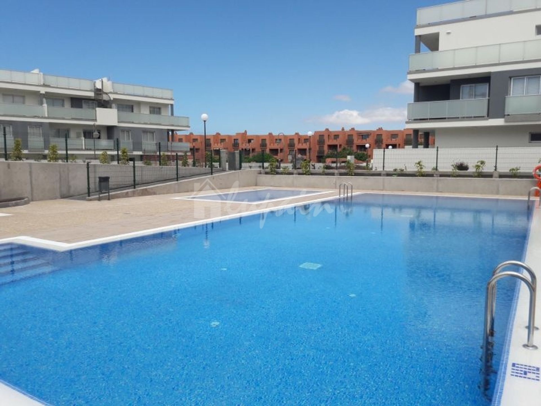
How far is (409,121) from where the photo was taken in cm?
2638

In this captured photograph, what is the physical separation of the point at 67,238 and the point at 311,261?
5.72 m

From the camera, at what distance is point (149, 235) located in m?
9.83

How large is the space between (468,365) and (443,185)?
62.1 feet

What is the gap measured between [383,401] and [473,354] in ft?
4.58

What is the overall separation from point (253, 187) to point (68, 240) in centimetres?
1724

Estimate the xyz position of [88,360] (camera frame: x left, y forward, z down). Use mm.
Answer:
(1850, 4016, 1603)

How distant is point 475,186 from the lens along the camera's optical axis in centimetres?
2031

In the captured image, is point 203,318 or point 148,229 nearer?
point 203,318

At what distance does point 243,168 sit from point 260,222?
15.8m

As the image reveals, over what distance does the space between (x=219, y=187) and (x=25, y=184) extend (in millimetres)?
10120

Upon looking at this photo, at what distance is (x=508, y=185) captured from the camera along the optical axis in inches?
768

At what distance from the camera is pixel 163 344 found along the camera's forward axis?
14.4 ft

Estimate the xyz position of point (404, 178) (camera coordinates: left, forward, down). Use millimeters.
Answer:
(-7488, 22078, -1397)

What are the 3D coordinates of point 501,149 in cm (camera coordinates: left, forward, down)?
(-1293, 2211, -303)

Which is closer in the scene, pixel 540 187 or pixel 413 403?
pixel 413 403

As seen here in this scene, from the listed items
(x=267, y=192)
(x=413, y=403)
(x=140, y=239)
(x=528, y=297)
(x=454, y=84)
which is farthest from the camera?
(x=454, y=84)

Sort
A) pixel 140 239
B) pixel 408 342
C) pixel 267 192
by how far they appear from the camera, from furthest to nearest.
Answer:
pixel 267 192
pixel 140 239
pixel 408 342

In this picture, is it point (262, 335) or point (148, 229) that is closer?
point (262, 335)

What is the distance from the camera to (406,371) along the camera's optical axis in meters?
3.80

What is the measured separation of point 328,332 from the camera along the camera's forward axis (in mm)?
4730

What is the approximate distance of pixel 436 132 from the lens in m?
27.3

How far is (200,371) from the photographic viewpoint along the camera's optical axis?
3812 millimetres
